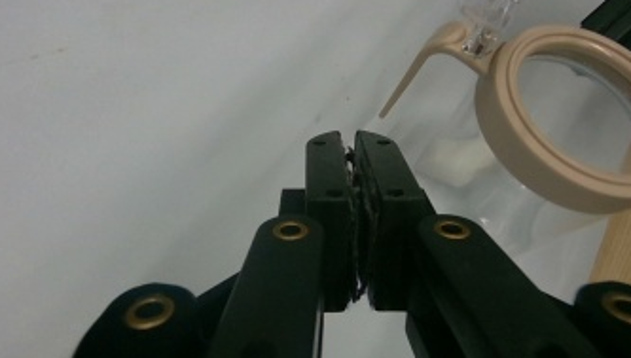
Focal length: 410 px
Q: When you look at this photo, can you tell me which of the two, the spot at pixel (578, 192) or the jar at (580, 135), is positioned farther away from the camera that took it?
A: jar at (580, 135)
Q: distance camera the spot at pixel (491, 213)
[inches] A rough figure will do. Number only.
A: 9
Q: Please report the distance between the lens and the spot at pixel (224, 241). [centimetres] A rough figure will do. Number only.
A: 21
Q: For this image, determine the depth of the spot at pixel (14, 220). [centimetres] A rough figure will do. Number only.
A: 19
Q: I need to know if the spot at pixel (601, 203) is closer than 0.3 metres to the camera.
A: yes
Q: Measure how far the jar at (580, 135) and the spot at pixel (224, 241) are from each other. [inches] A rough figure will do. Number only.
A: 10
